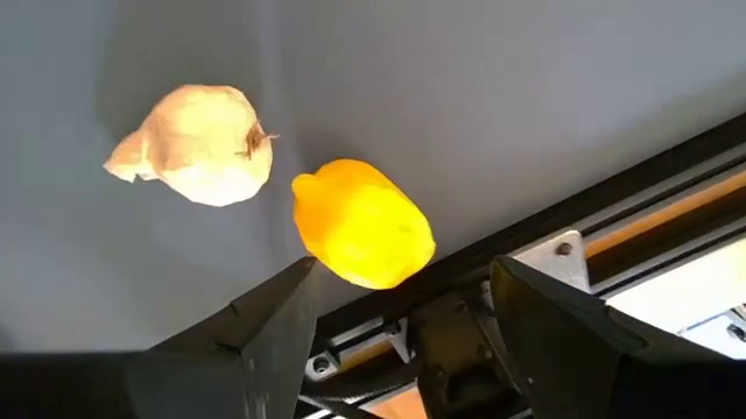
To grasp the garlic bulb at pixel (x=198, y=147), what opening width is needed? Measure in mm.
Best guess: 50 millimetres.
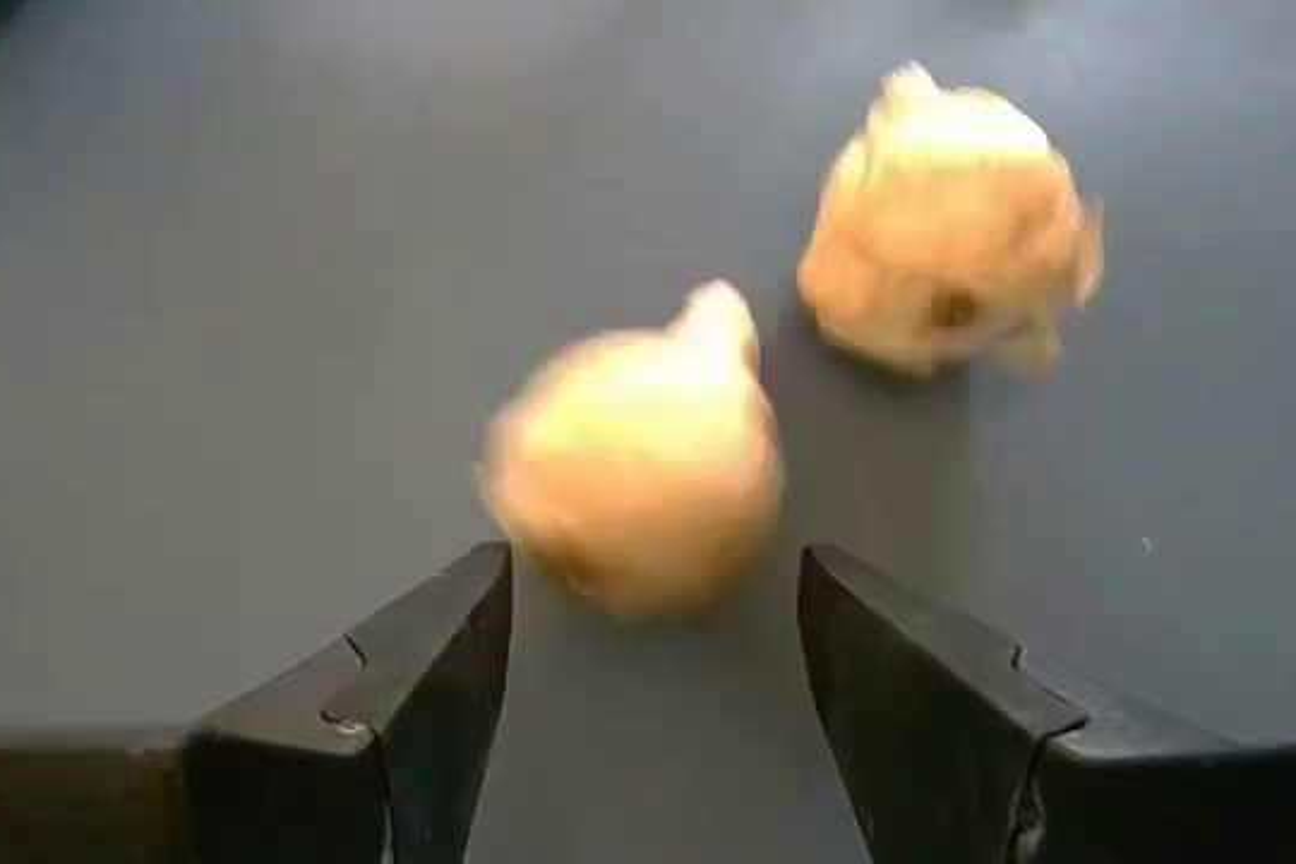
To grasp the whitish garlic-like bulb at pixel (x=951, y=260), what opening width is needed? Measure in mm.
Best guess: 46 millimetres.
